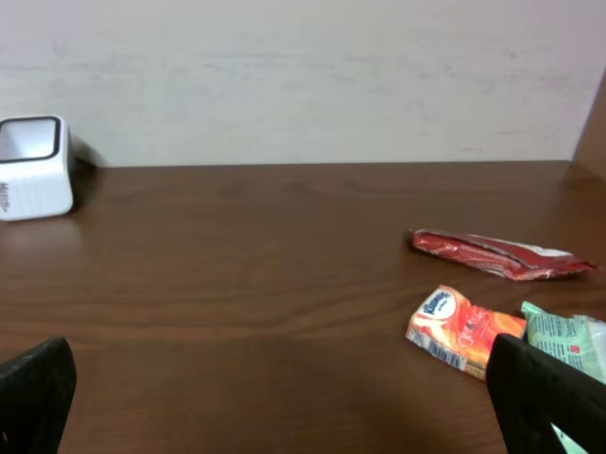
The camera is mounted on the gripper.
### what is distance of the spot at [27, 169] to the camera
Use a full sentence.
Relative to the camera, the spot at [27, 169] sits at a depth of 16.7 in.

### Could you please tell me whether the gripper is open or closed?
It is open.

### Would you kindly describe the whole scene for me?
A dark brown wooden surface sits in front of a pale wall, with two black gripper fingers showing at the lower left and right edges. Three small wrapped packets, one red, one orange and one green and white, lie towards the right. A white box-like object with rounded corners stands at the far left.

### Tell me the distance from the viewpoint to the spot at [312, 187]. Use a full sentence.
Along the camera's viewing axis, the spot at [312, 187] is 22.1 in out.

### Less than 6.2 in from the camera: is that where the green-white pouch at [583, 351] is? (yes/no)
no

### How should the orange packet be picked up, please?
Gently, without crushing it.

